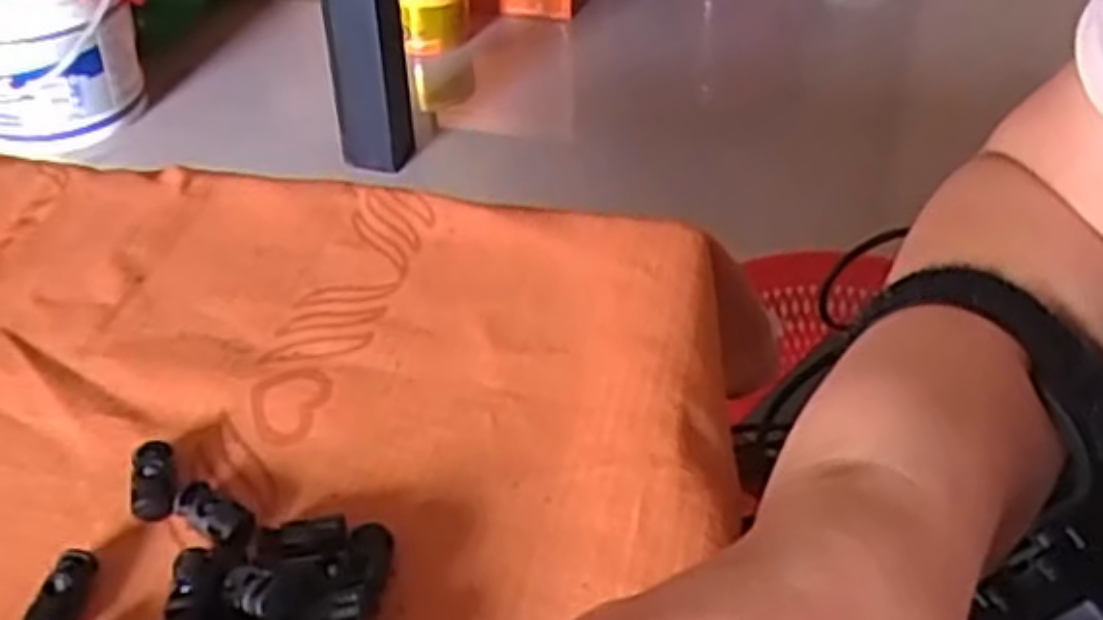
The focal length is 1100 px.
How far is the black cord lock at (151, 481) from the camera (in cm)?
36.7
